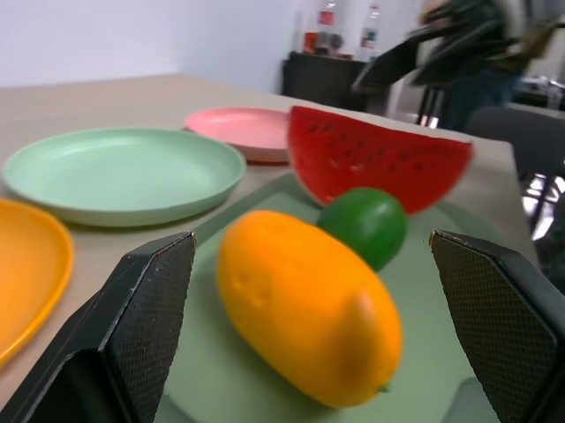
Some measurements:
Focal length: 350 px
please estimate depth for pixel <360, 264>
14.0 cm
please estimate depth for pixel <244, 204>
28.5 cm
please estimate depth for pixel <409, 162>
25.2 cm
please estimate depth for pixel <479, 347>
7.6 cm
